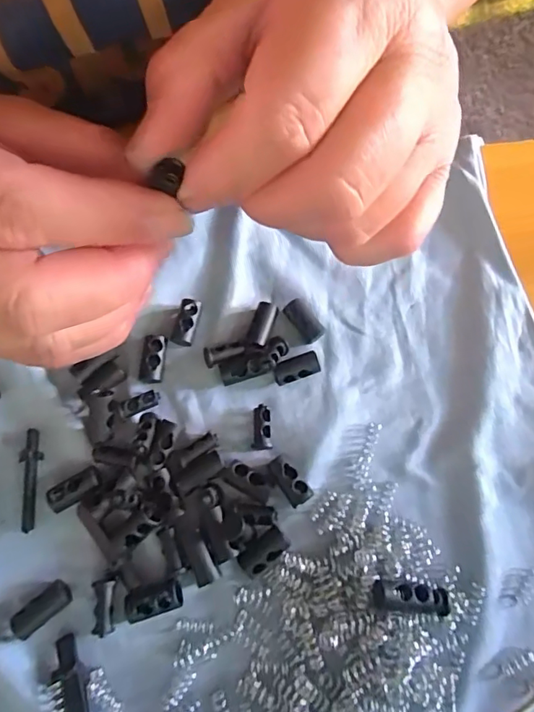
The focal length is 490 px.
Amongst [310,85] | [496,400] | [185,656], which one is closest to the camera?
[310,85]

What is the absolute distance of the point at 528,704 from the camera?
171 millimetres

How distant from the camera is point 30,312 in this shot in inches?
4.75

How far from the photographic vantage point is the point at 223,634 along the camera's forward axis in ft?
0.57

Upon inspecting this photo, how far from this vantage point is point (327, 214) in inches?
4.63

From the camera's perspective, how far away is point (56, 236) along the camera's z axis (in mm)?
120

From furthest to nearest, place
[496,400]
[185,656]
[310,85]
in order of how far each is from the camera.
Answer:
1. [496,400]
2. [185,656]
3. [310,85]

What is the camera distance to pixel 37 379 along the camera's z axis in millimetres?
191

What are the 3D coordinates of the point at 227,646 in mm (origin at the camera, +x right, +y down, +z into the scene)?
(-13, 96, 173)

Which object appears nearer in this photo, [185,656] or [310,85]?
[310,85]

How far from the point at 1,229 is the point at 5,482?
11.0 cm

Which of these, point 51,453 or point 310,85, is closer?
point 310,85

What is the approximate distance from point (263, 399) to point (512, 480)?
0.10 metres

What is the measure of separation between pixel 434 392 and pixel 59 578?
153 mm

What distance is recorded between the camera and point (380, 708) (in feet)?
0.53

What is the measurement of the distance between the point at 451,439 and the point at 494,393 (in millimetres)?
25

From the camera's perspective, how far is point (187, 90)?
0.12m

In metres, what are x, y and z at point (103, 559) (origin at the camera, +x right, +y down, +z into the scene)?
(-0.057, 0.071, 0.179)

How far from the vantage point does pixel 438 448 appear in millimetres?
192

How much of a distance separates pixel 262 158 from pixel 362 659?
0.16 m

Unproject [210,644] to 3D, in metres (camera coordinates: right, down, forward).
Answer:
(-0.019, 0.095, 0.172)

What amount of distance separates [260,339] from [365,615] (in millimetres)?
101

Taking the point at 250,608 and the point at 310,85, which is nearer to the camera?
the point at 310,85
